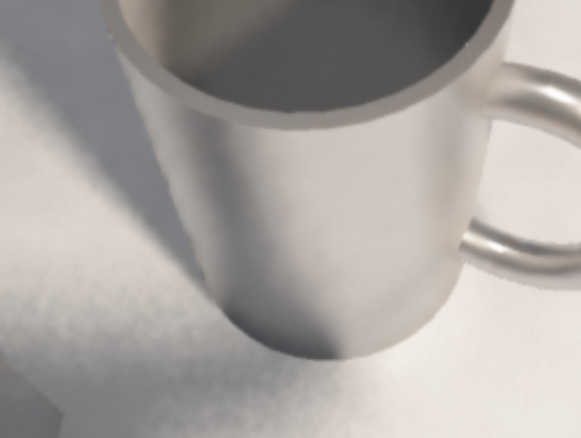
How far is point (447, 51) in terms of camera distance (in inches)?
8.11

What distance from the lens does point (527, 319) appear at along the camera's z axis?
0.232 metres

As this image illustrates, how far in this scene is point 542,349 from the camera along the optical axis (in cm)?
22.9

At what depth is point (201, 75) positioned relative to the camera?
0.705 ft

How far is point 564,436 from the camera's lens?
219 millimetres

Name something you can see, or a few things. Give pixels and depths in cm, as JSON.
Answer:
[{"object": "mug", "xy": [331, 18], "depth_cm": 22.0}]

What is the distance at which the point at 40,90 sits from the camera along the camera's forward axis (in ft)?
0.894

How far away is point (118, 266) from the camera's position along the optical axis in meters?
0.247
